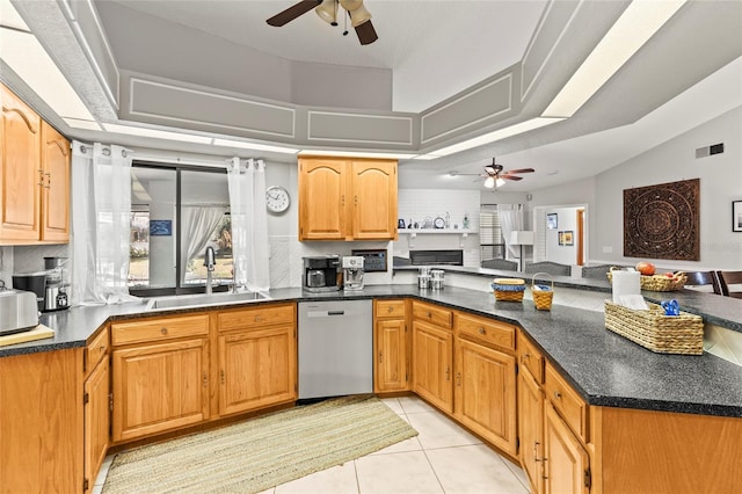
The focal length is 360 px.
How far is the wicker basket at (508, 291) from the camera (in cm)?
257.6
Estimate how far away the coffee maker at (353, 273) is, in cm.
330.7
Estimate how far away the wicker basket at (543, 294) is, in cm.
232.2
